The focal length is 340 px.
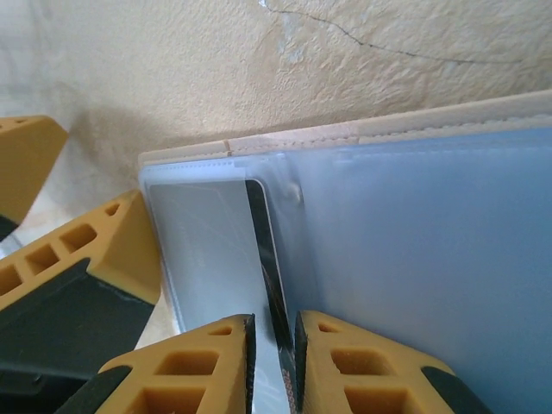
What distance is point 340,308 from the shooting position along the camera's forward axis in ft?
0.289

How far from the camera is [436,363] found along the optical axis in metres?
0.065

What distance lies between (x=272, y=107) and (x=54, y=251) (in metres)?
0.082

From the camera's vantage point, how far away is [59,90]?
183 mm

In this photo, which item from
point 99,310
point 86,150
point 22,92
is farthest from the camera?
point 22,92

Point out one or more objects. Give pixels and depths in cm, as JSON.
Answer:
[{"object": "dark credit card", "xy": [269, 284], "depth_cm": 10.2}]

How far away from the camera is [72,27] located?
0.149 metres

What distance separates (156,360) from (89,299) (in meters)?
0.051

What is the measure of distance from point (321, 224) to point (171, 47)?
0.074 metres

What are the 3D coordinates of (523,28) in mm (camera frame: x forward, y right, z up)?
(50, 37, 26)

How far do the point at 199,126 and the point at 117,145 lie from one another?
0.214ft

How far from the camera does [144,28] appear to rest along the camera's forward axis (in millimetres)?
113

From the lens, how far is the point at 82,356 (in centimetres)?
11.0

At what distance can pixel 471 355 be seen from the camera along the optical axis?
67 millimetres

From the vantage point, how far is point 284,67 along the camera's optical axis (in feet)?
0.264

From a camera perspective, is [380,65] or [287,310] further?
[287,310]

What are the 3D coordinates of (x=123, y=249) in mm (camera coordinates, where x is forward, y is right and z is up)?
(113, -50, -15)

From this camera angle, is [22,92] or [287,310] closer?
[287,310]
